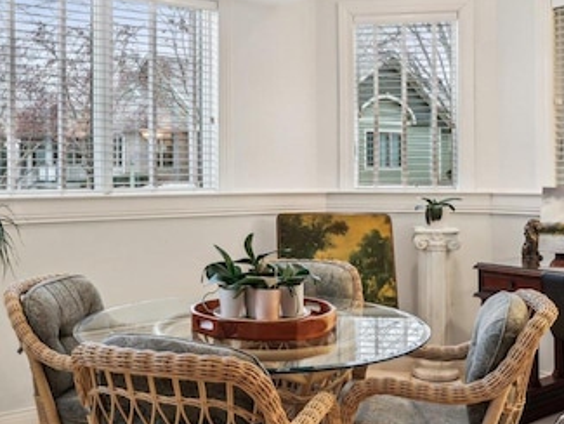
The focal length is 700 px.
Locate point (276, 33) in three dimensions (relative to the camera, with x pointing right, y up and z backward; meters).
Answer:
(-0.04, 1.19, -4.64)

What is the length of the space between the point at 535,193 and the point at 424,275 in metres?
0.85

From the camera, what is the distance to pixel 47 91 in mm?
3842

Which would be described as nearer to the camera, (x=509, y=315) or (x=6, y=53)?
(x=509, y=315)

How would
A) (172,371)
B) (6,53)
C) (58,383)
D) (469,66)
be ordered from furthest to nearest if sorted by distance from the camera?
1. (469,66)
2. (6,53)
3. (58,383)
4. (172,371)

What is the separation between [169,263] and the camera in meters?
4.24

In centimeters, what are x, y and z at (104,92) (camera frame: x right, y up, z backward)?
(-104, 70, -403)

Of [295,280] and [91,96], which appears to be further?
[91,96]

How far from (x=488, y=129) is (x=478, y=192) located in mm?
417

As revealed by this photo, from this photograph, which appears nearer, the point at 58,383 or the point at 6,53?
the point at 58,383

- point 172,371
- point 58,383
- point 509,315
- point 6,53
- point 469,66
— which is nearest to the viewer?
point 172,371

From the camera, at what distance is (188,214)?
14.1ft

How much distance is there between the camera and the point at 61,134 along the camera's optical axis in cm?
391

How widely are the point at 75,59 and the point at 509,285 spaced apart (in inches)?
107

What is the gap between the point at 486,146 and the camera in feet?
15.3

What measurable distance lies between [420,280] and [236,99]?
1.65m

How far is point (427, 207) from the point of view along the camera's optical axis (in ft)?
14.6

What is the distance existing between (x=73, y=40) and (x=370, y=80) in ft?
6.56

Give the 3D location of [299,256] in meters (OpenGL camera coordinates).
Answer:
(0.11, -0.27, -4.45)

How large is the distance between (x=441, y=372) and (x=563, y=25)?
7.46 ft

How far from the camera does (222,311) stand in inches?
96.8

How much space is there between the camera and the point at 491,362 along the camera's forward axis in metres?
2.23

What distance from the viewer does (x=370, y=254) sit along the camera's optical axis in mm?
4467
